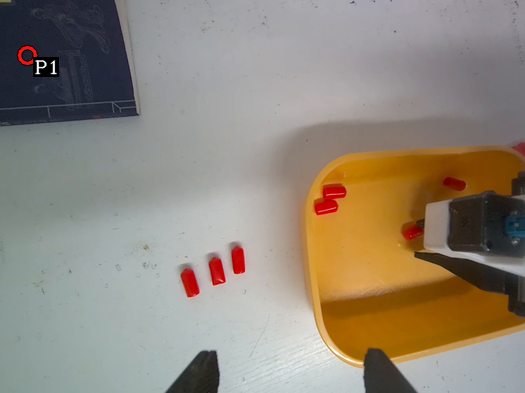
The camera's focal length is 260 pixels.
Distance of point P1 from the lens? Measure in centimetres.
21.2
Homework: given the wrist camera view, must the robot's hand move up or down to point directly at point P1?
up
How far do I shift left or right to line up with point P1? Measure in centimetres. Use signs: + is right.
-21.8
